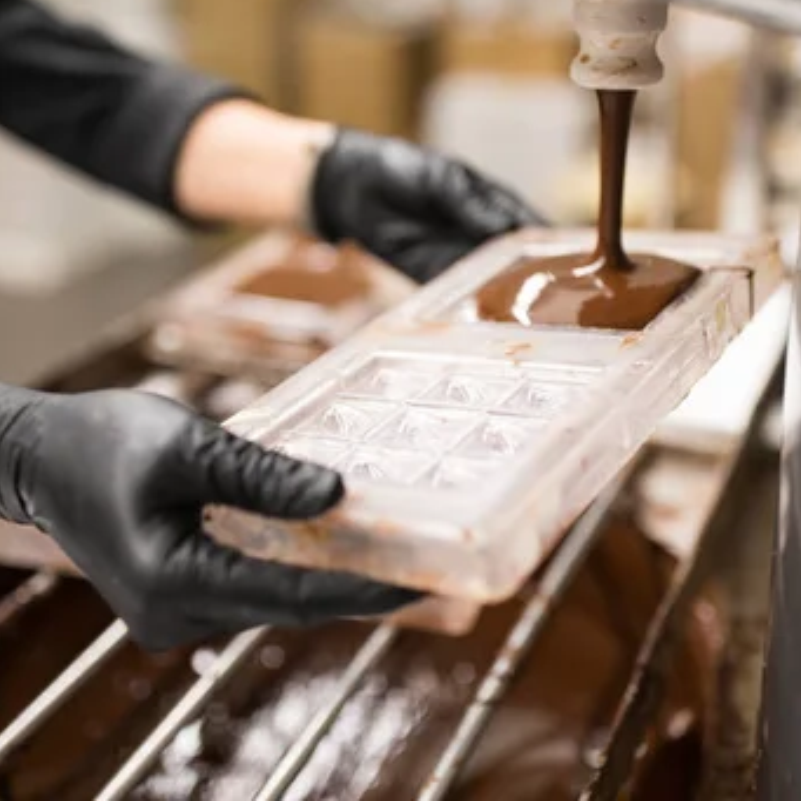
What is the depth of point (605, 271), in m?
0.78
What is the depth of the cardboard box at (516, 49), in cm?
312.3
